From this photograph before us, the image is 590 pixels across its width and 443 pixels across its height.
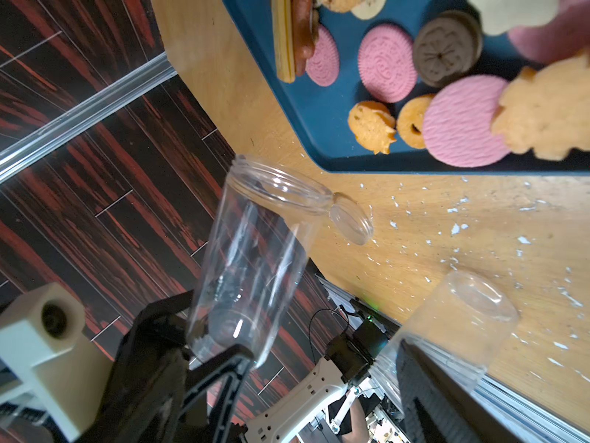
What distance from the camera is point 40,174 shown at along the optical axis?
0.593m

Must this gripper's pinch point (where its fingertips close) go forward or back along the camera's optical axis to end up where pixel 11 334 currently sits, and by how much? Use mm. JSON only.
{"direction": "forward", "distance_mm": 18}

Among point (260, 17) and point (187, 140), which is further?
point (187, 140)

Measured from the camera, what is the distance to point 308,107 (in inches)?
10.04

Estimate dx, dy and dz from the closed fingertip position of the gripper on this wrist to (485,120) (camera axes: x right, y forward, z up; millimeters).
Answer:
(95, 28, 96)

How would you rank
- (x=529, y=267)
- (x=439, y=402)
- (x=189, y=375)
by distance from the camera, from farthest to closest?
(x=529, y=267)
(x=189, y=375)
(x=439, y=402)

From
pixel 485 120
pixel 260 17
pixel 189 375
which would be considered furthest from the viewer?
pixel 260 17

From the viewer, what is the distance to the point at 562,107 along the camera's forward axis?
9.7cm

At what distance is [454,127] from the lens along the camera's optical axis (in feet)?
0.436

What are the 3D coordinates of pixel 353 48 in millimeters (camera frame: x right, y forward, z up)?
(39, 170, 110)

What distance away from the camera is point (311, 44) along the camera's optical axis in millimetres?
168

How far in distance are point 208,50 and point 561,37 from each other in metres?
0.400

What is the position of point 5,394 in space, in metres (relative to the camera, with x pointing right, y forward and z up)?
(-0.143, 0.118, -0.080)

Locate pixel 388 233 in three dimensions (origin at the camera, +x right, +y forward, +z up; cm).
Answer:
(11.0, 29.9, -1.3)

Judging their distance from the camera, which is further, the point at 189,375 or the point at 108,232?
the point at 108,232

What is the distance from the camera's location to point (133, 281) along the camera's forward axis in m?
0.671

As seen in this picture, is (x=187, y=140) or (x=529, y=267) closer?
(x=529, y=267)

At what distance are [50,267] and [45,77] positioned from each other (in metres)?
0.420

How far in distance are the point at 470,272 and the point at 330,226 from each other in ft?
0.773

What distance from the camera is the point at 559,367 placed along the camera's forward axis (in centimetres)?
21.7

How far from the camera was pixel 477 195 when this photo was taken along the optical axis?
0.173m

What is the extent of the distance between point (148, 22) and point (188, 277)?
23.06 inches

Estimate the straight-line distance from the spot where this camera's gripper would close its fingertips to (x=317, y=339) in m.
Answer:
0.845

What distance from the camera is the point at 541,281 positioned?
0.583 feet

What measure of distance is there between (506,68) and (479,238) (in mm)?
121

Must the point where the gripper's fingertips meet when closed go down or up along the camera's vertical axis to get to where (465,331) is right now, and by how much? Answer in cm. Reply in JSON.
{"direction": "down", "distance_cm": 3.5}

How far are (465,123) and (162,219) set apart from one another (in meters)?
0.727
